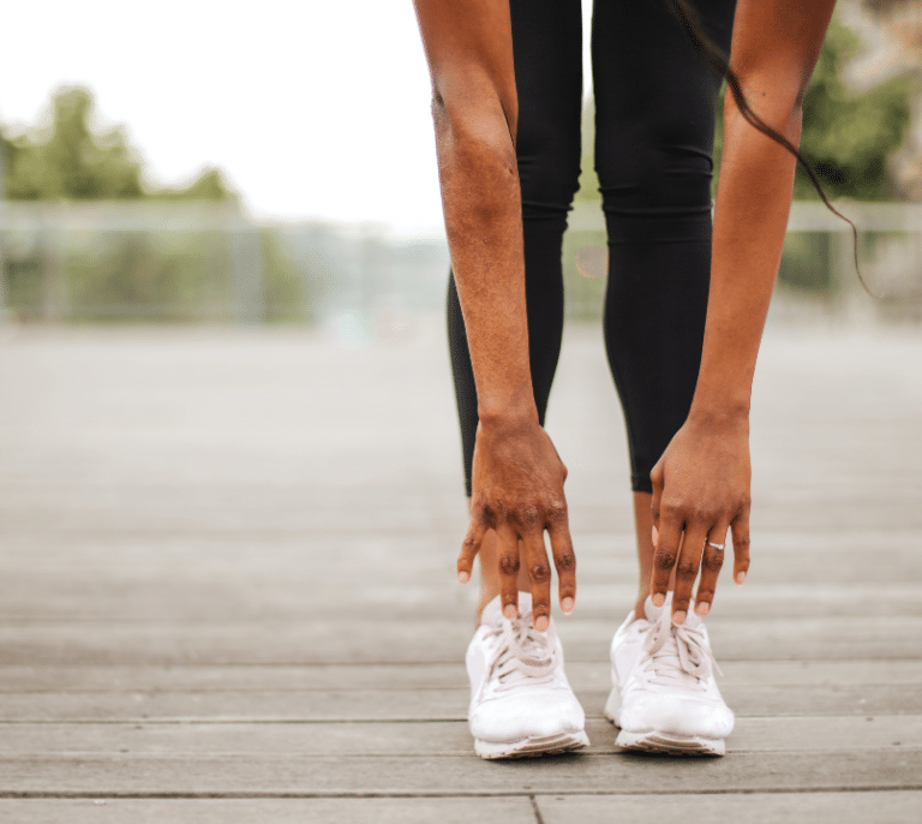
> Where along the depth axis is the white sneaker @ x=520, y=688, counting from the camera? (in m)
Roughly 1.300 m
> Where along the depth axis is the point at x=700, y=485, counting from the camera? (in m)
Roughly 1.206 m
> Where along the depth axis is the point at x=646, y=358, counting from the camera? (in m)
Roughly 1.421 m
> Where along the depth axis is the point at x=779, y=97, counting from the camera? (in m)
Roughly 1.244 m
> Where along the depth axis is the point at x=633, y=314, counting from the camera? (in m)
Roughly 1.426 m
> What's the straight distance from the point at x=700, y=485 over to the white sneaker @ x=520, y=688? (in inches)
Roughly 9.4 in
